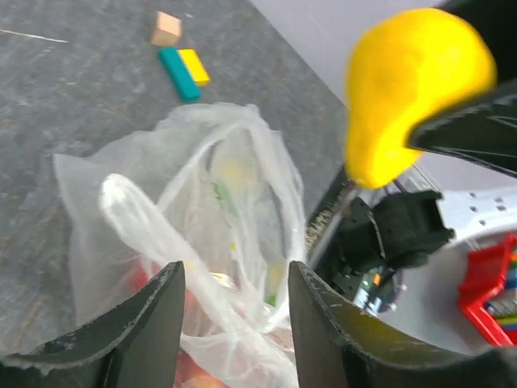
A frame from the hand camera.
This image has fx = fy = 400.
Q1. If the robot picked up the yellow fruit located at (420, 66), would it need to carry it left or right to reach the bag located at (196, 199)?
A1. left

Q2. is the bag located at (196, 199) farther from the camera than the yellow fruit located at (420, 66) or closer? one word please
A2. farther

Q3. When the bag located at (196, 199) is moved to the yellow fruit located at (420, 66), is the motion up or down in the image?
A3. up

